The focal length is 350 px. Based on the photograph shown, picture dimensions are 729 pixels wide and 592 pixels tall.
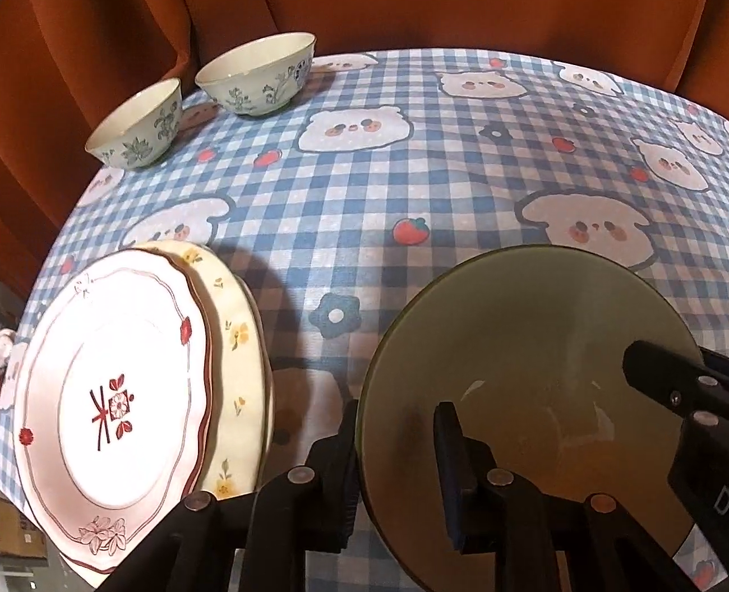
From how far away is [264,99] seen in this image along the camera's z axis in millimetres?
282

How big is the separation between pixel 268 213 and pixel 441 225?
0.12 metres

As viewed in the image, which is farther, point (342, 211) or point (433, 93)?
point (433, 93)

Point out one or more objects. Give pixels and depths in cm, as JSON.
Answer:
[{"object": "small bowl", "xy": [138, 126], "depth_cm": 24.8}, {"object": "larger bowl", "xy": [255, 75], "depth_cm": 25.0}, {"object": "cream plate", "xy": [234, 355], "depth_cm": 13.9}, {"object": "white plate", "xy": [109, 400], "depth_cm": 15.3}]

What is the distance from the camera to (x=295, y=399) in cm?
17.0

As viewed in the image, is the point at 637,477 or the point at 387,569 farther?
the point at 387,569

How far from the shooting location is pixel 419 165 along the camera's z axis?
24.9 cm

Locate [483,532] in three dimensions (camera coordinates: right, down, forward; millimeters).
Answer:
(24, 50, 58)

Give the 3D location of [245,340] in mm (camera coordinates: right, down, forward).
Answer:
(-52, 18, 142)

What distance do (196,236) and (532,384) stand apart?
9.63 inches

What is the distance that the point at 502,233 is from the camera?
206mm

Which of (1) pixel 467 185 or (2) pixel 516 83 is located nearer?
(1) pixel 467 185

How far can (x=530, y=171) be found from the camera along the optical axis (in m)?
0.24

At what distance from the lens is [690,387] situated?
0.07 meters

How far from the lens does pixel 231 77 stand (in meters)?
0.24

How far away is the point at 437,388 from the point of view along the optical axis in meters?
0.12

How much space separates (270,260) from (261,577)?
0.19 m

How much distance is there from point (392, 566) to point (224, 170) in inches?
12.54
